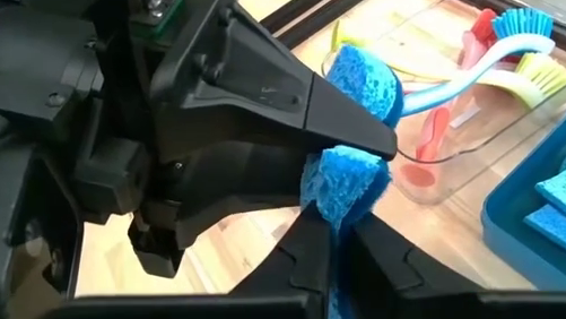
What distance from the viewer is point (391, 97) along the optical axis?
0.130m

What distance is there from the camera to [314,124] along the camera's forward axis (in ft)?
0.373

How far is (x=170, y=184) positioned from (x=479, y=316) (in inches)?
5.11

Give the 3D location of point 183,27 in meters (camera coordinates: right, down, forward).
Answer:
(-0.027, -0.036, 0.102)

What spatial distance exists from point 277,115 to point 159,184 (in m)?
0.064

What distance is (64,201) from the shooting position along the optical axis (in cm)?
11.0

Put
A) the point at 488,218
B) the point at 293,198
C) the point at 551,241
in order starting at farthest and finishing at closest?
the point at 551,241 > the point at 488,218 > the point at 293,198

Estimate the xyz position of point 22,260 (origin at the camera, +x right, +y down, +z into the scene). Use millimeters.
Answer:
(-61, 24, 89)

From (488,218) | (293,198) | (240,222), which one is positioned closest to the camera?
(293,198)

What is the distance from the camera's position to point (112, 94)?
4.38 inches

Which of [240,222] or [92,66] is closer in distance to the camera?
[92,66]

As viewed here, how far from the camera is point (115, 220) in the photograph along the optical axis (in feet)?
1.574

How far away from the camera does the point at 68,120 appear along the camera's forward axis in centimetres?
10.3

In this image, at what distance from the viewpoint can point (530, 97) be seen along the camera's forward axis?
0.350 m

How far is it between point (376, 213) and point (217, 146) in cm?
26.5

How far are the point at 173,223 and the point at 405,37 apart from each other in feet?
1.478

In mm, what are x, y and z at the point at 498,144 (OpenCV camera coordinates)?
(232, -16, 378)

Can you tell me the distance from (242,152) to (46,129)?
7.2 centimetres

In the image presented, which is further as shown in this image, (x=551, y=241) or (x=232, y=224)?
(x=232, y=224)

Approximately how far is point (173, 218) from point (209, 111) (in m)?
0.063

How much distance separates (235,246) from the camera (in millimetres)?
411

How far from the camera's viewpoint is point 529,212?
1.068ft

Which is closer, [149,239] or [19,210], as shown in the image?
[19,210]
